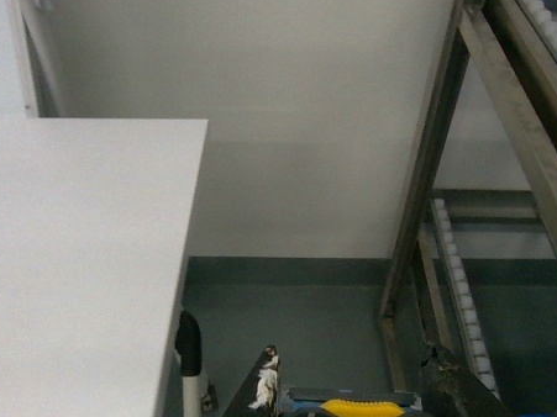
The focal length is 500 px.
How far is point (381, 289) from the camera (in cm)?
148.0
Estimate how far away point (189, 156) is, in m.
0.660
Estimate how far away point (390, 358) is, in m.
1.239
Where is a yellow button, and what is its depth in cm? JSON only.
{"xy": [364, 410], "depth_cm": 8.3}
